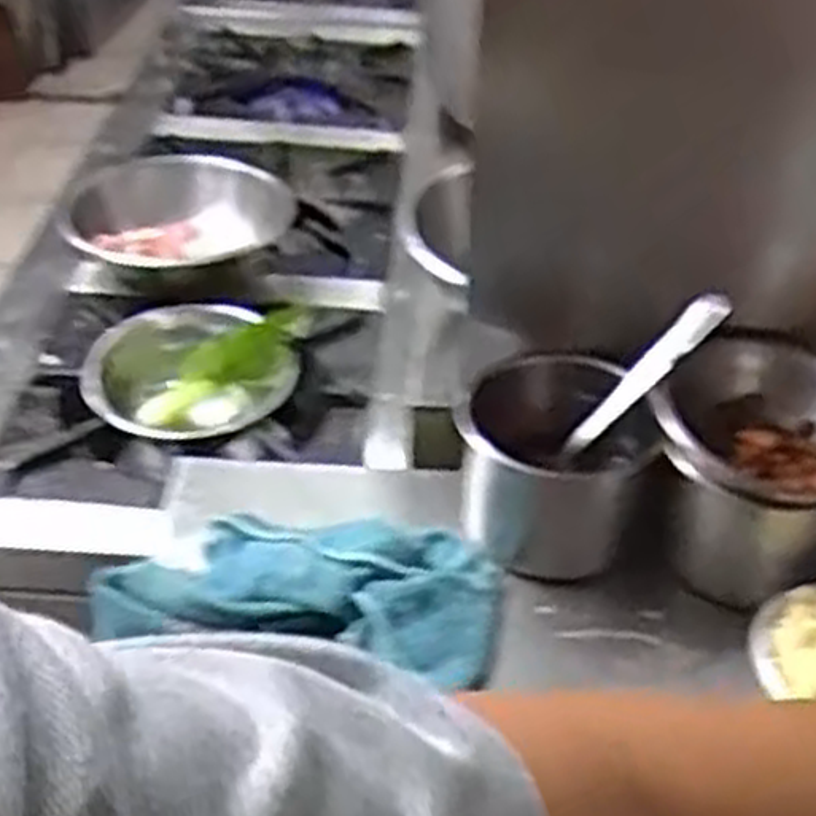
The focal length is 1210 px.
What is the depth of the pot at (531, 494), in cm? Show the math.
Endpoints: (557, 352), (557, 581)
True size ≈ 13.9 cm
Apparent size = 581 − 352 = 229 px
Depth = focal length × true size ÷ apparent size = 1210 × 13.9 ÷ 229 = 73.4 cm
